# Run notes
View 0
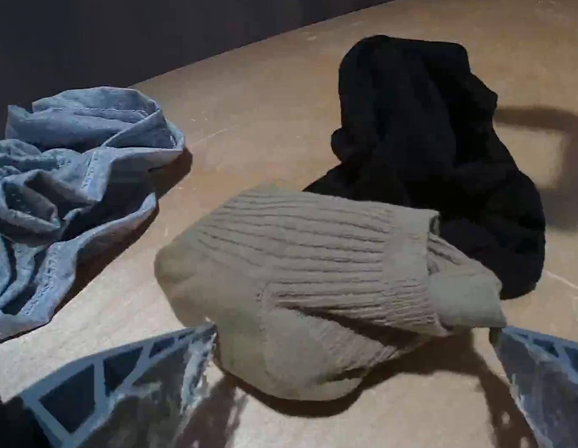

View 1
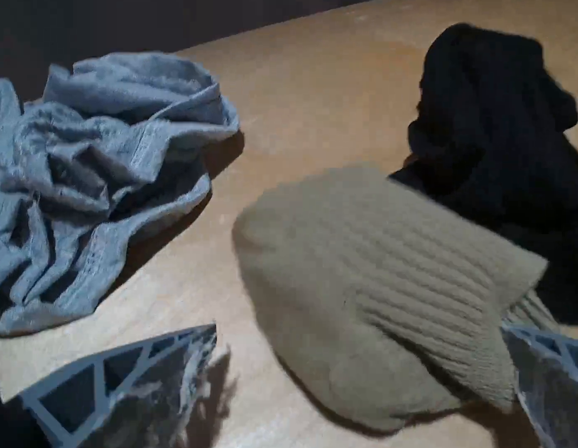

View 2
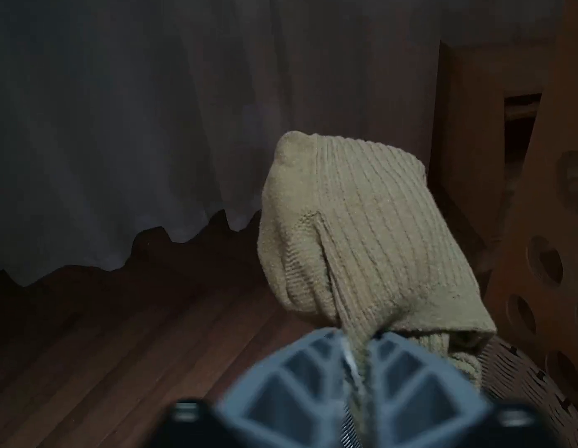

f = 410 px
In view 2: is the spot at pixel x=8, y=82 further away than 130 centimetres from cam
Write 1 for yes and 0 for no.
0
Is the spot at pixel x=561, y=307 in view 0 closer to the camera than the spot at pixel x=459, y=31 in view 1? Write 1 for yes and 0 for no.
1
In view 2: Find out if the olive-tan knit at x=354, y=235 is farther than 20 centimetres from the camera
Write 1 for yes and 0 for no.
0
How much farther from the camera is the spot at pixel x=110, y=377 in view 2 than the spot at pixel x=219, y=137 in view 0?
56.1 centimetres
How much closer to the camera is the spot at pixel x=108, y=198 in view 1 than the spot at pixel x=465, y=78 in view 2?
71.2 centimetres
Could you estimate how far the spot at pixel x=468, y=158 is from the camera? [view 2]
95.6 centimetres
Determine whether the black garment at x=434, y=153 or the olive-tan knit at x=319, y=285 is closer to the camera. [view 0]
the olive-tan knit
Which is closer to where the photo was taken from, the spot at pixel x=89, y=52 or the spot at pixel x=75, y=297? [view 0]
the spot at pixel x=75, y=297
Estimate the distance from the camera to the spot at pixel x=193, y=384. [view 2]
80.2 centimetres
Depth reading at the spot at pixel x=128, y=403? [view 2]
79.1 centimetres
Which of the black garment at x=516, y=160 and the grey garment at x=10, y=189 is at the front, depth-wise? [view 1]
the black garment
